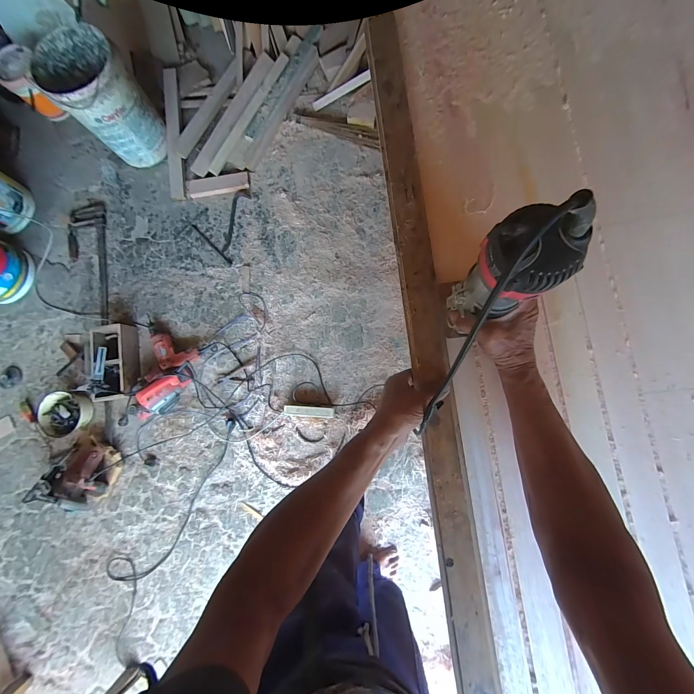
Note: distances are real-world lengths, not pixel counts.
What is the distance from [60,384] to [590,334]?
1.832m

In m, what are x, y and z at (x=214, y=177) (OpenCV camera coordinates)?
(-0.607, -0.778, 1.343)

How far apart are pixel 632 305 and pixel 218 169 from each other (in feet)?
5.156

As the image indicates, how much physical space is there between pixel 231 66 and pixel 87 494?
2.005 m

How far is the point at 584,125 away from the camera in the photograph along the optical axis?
47.6cm

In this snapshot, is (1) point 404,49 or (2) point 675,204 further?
(1) point 404,49

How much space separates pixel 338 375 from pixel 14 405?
1399 mm

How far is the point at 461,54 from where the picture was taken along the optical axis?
520 millimetres

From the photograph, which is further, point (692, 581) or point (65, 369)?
point (65, 369)

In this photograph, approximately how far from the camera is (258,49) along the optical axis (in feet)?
4.603

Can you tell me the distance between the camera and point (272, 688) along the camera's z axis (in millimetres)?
341

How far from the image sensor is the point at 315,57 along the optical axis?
137.0cm

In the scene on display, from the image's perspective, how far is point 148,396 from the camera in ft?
3.730

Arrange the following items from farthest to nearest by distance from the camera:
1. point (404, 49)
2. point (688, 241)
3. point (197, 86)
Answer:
point (197, 86)
point (404, 49)
point (688, 241)

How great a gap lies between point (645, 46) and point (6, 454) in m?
2.265

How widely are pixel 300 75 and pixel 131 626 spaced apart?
2395mm

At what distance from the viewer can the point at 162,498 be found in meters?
1.178

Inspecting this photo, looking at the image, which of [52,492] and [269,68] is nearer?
[52,492]

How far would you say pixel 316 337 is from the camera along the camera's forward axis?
1246 millimetres

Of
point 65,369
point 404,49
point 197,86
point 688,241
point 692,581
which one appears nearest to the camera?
point 692,581

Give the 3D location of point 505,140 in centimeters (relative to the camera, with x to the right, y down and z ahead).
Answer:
(26.4, -34.4, 48.8)

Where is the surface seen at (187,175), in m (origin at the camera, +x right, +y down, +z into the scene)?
(-0.740, -0.797, 1.360)

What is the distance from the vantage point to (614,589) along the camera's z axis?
26.6 centimetres
